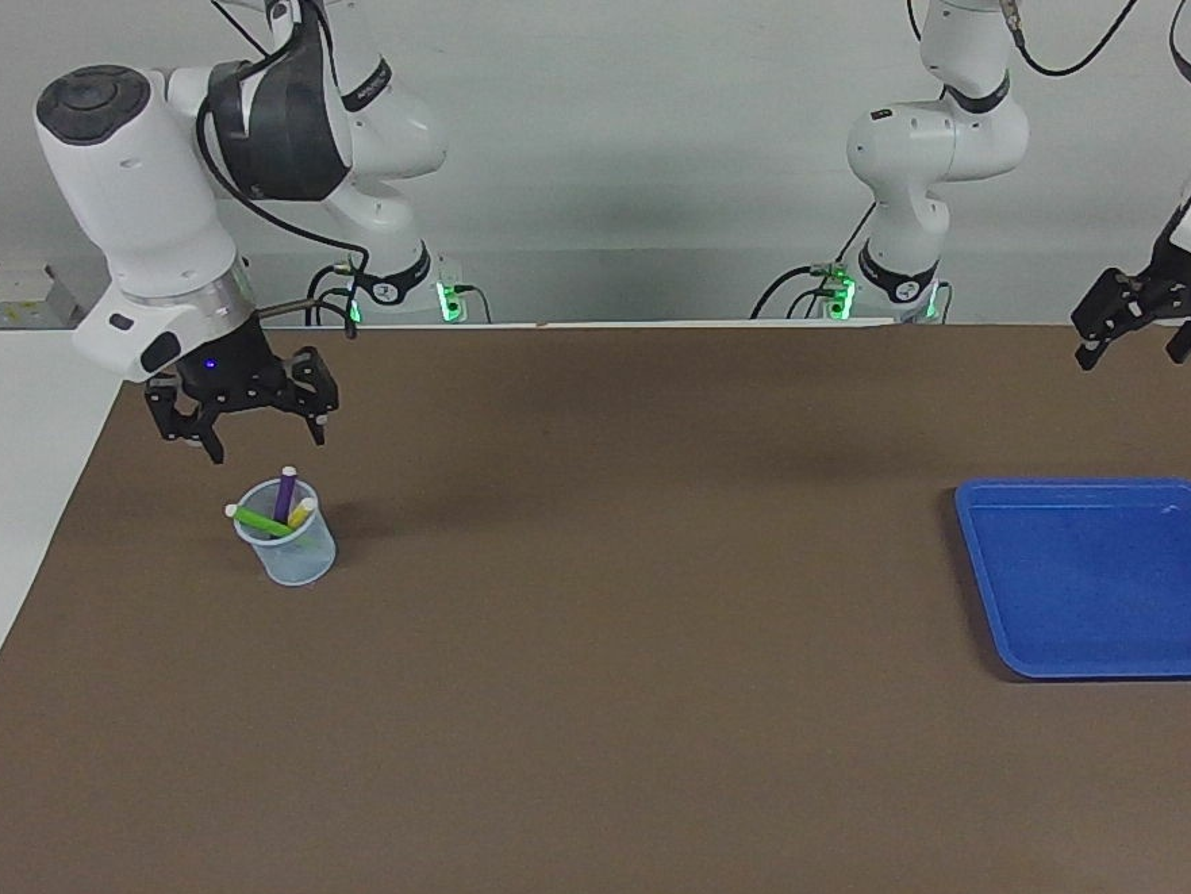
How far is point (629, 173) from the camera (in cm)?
174.9
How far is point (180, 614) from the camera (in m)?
0.962
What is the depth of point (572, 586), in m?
0.994
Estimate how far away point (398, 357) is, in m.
1.206
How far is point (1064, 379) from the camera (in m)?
1.198
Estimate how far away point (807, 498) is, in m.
1.072
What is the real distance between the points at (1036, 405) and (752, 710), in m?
0.620
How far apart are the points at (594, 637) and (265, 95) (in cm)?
61.7
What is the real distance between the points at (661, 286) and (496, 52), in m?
0.645
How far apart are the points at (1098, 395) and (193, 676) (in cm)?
121.9
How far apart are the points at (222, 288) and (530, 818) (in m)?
0.567
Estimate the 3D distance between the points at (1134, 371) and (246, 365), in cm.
116.7
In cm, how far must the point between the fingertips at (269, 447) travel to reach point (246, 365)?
13.6
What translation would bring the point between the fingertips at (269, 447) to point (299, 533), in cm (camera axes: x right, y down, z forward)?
-3.3, 9.1, 14.3
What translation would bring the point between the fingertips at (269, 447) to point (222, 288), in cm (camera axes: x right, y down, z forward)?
4.5, -10.9, -17.4
